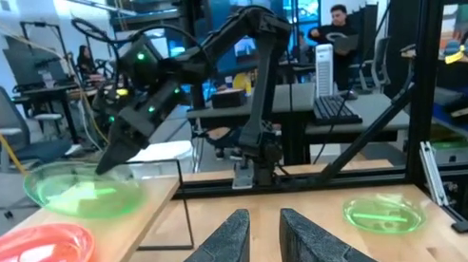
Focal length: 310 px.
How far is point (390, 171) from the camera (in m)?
0.778
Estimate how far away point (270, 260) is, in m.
0.533
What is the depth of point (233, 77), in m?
1.150
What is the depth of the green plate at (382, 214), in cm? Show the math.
Physical span ≈ 15.4 cm
Opposite edges: (344, 214), (423, 214)
Span in the image = 423 - 344 = 79 px
Depth = focal length * physical span / span in the image = 310 * 15.4 / 79 = 60.4 cm
